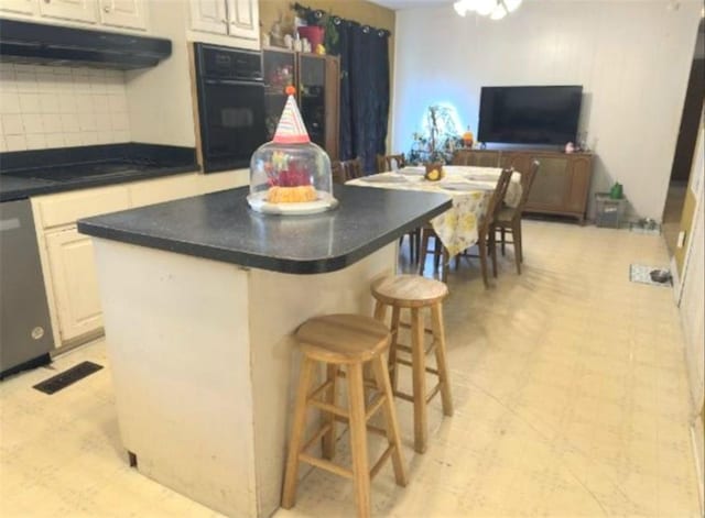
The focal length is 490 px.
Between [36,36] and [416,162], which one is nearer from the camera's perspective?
[36,36]

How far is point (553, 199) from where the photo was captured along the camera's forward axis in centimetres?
565

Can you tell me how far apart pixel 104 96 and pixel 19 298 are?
1523 millimetres

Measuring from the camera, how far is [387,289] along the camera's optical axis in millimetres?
1939

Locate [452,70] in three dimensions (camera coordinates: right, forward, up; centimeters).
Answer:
(126, 622, 237)

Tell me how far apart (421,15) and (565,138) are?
2.37m

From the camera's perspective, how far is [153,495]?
170 cm

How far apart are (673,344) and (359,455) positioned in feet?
7.34

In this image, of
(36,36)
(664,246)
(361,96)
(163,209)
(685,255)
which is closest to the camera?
(163,209)

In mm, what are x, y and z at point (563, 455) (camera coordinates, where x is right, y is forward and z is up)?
(815, 1906, -761)

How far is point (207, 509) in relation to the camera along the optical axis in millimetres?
1639

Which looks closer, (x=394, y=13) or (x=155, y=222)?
(x=155, y=222)

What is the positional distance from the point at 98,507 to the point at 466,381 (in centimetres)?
163

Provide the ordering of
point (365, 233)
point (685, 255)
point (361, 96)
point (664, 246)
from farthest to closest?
point (361, 96) > point (664, 246) > point (685, 255) > point (365, 233)

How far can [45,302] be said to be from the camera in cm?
246

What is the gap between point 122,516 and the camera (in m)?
1.62

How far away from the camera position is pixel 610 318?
3154 millimetres

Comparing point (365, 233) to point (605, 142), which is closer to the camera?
point (365, 233)

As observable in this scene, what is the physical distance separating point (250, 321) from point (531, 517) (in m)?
1.13

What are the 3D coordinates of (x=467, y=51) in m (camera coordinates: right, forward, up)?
(1.42, 6.08, 2.56)

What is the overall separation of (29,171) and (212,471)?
2183 millimetres

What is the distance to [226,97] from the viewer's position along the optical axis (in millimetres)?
3324

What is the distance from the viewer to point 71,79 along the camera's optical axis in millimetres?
2975
